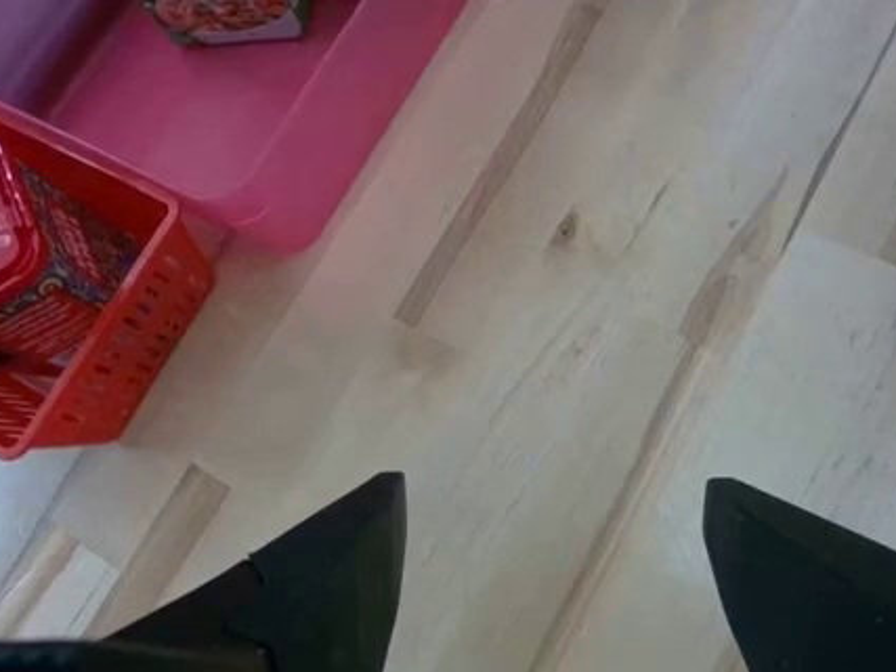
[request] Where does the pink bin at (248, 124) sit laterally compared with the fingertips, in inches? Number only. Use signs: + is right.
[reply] -5.2
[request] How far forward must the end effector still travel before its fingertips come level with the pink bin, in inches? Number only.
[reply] 10.0
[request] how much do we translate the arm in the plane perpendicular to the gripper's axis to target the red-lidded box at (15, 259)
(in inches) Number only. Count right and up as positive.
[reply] -6.8, +0.7
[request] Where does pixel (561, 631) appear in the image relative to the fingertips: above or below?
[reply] below
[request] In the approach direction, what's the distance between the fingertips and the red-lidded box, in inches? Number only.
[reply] 5.2
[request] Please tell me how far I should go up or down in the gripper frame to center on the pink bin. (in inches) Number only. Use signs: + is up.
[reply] +2.4
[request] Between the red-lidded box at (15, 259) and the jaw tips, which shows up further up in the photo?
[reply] the red-lidded box at (15, 259)
